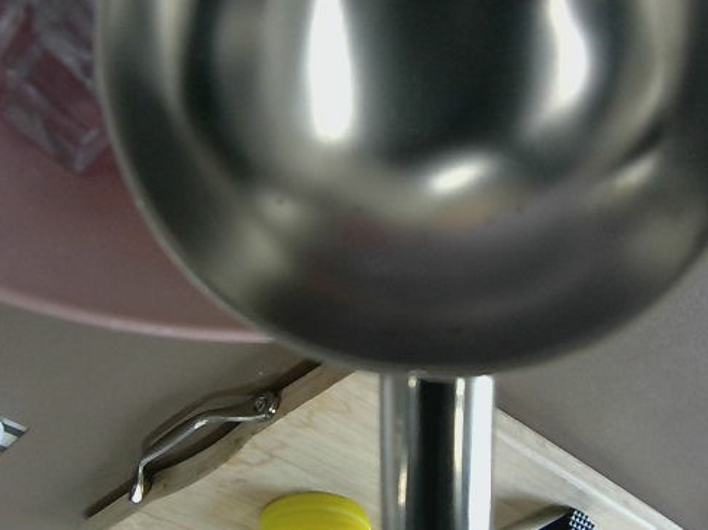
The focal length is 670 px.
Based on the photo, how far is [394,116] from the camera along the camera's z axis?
0.329 feet

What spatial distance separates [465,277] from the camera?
95 mm

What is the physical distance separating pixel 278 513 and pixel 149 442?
0.242 ft

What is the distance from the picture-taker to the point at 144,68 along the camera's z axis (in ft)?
0.31

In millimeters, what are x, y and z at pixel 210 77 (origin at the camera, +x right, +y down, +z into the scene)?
(-21, -27, 98)

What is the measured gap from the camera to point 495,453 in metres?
0.32

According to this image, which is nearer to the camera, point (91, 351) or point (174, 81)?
point (174, 81)

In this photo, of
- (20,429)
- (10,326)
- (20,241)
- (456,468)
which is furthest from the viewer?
(20,429)

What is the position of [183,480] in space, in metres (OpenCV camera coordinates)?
(-0.085, 0.107, 0.334)

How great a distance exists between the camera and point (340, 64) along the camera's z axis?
100 mm

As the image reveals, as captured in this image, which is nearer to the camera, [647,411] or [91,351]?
[91,351]

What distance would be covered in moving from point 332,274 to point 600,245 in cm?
4.0

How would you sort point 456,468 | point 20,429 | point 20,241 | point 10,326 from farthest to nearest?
point 20,429 → point 10,326 → point 20,241 → point 456,468

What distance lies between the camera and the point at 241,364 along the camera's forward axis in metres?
0.29

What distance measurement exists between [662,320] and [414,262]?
22.1cm

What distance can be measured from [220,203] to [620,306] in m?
0.06

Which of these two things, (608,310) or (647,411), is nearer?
(608,310)

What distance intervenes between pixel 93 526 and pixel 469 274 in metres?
0.35

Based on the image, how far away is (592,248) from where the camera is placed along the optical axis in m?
0.10

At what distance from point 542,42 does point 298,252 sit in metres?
0.05

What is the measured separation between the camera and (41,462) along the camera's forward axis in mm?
344

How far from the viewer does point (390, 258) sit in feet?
0.32

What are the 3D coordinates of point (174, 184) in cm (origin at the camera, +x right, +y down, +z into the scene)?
(-2.6, -1.2, 9.7)
